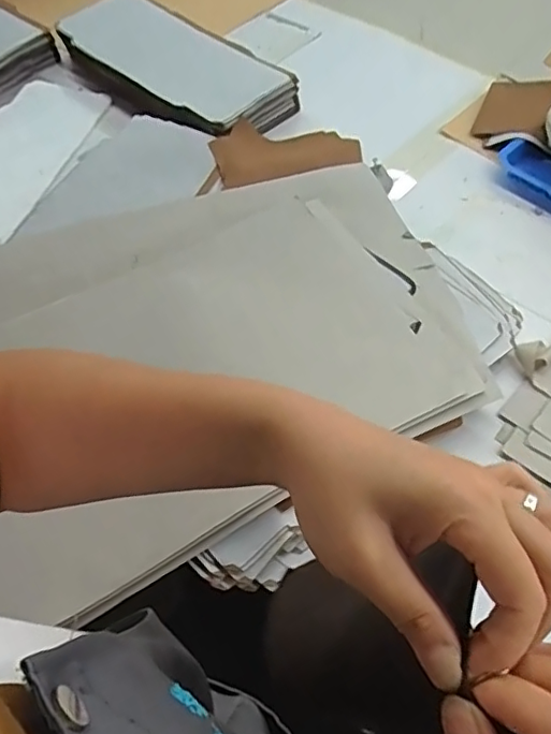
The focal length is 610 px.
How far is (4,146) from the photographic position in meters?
0.916

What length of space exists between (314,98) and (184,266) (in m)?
0.375

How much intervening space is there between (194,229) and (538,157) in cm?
50.0

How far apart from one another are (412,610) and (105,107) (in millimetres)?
946

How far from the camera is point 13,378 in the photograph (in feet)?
1.040

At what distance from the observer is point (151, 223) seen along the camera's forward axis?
31.34 inches

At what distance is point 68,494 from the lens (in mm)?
329

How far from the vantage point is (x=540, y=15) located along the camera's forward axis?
1098 mm

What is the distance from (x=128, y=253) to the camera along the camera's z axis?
2.543ft

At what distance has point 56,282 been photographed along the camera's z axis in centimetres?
74.8

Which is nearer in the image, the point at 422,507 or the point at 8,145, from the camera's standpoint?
the point at 422,507

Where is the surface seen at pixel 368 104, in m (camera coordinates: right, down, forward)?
(0.140, -0.395, 0.932)

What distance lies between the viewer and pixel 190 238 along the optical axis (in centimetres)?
78.7

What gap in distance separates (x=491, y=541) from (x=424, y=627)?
40mm

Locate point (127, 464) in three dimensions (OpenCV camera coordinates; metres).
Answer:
(-0.076, 0.050, 0.312)

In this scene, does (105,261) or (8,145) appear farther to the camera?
(8,145)

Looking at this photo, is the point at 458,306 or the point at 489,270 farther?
the point at 489,270

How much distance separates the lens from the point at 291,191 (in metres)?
0.808

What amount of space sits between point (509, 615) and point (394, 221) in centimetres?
65.3

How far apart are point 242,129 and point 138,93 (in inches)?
7.09

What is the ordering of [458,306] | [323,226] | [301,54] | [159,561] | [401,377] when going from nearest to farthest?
[159,561] → [401,377] → [458,306] → [323,226] → [301,54]

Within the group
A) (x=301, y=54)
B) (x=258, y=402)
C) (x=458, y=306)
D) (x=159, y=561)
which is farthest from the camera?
(x=301, y=54)

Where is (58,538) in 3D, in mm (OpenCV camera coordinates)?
(-201, 159, 560)
